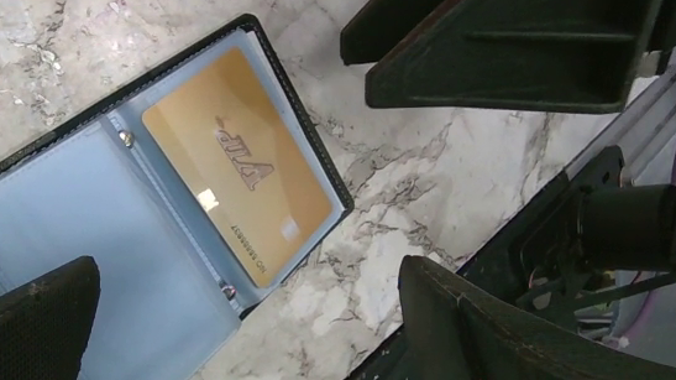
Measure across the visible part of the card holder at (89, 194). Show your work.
Actual span ≈ 10.0 cm
Endpoints: (67, 121), (210, 356)
Span in pixels = √((210 - 67)² + (356 - 121)²) = 275 px
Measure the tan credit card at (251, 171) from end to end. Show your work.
Actual span ≈ 8.5 cm
Endpoints: (188, 80), (302, 245)
Span in pixels = √((302 - 188)² + (245 - 80)²) = 201 px
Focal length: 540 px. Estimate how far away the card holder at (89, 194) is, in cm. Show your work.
Depth = focal length × actual span / span in pixels = 540 × 10.0 / 275 = 19.6 cm
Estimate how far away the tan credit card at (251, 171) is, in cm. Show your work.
Depth = focal length × actual span / span in pixels = 540 × 8.5 / 201 = 22.8 cm
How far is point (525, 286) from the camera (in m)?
0.362
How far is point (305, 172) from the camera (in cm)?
23.9
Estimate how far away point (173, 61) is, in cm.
21.1
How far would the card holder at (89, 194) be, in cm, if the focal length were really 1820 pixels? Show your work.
Depth = focal length × actual span / span in pixels = 1820 × 10.0 / 275 = 66.2 cm
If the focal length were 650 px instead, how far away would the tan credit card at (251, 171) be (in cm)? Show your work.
Depth = focal length × actual span / span in pixels = 650 × 8.5 / 201 = 27.5 cm
